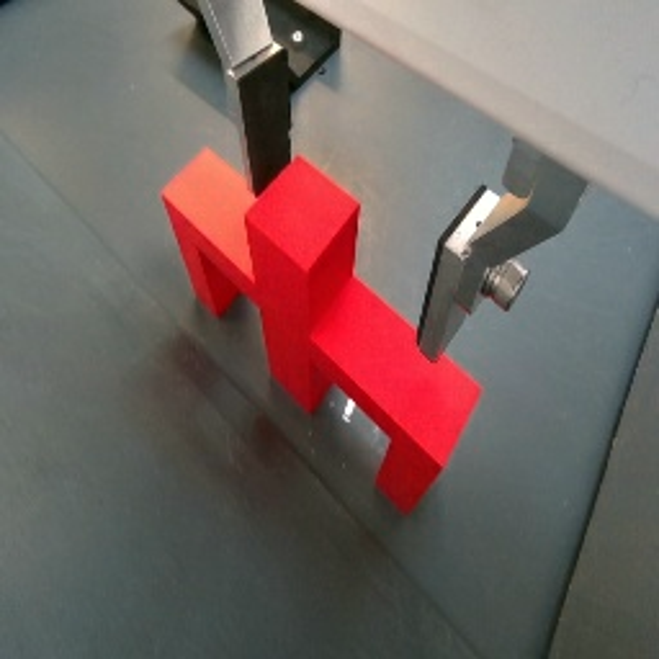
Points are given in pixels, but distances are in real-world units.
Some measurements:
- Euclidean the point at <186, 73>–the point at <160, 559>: 302mm.
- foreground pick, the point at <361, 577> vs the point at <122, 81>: The point at <361, 577>.
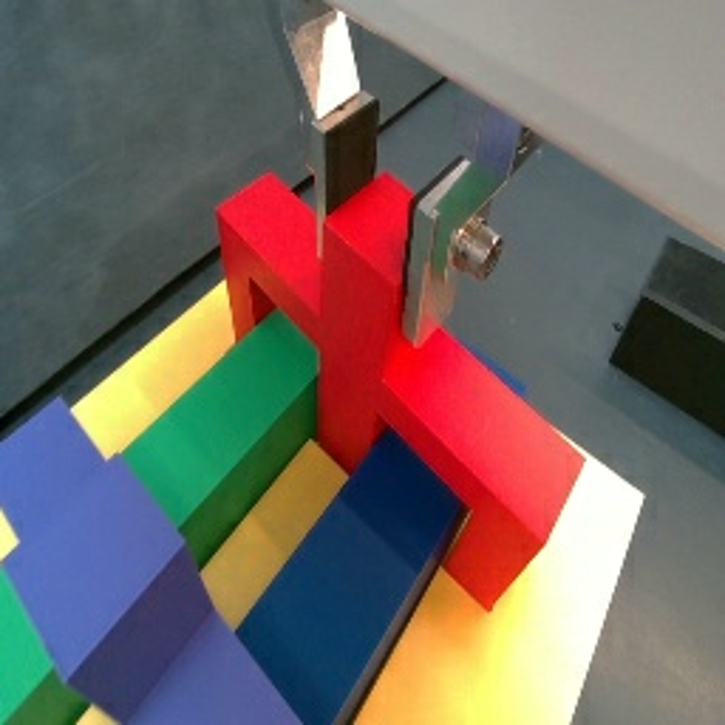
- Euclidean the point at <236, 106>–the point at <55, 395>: 218mm.
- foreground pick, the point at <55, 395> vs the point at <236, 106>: The point at <55, 395>.
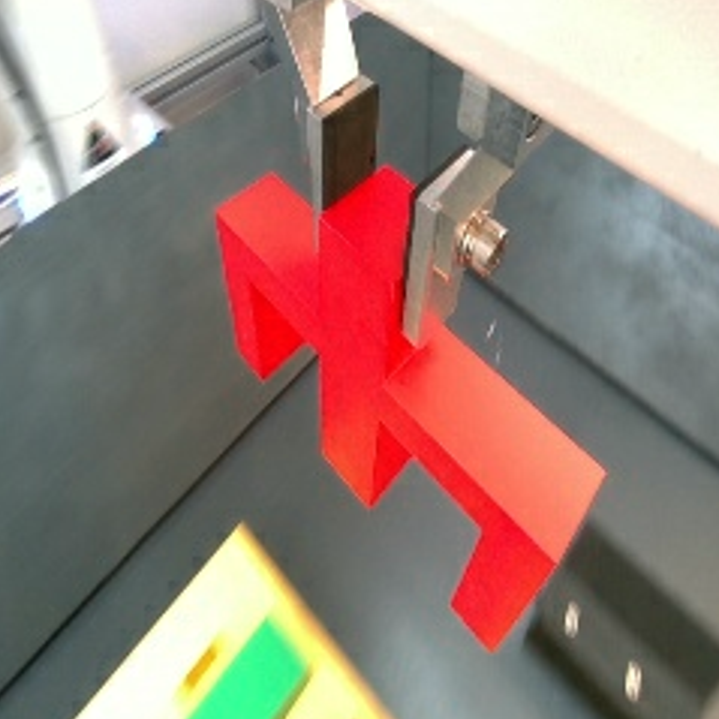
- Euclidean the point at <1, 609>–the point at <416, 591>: 318mm.
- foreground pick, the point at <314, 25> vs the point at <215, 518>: The point at <314, 25>.
